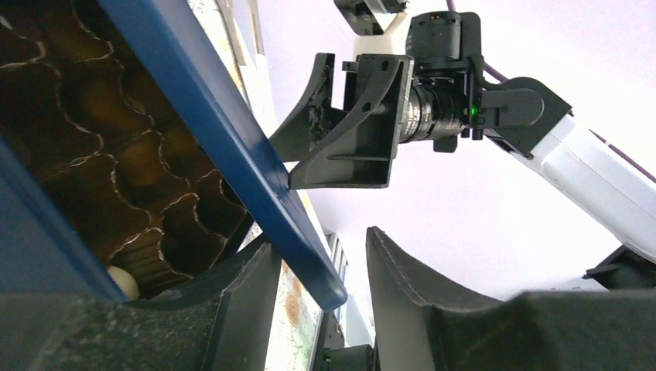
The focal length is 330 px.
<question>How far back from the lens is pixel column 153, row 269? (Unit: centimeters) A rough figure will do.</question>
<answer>It's 18 cm away.</answer>
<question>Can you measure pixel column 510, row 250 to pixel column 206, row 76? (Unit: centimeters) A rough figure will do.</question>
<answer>It's about 73 cm.</answer>
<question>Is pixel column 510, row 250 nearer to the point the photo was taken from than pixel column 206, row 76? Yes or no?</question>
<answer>No</answer>
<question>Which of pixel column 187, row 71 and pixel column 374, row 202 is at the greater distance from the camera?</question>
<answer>I think pixel column 374, row 202.</answer>
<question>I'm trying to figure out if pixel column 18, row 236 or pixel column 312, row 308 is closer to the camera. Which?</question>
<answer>Pixel column 18, row 236.</answer>
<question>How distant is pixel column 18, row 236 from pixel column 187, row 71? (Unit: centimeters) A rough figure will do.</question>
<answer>Roughly 9 cm.</answer>
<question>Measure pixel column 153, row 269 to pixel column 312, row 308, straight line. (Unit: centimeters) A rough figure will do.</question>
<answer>Roughly 33 cm in a straight line.</answer>
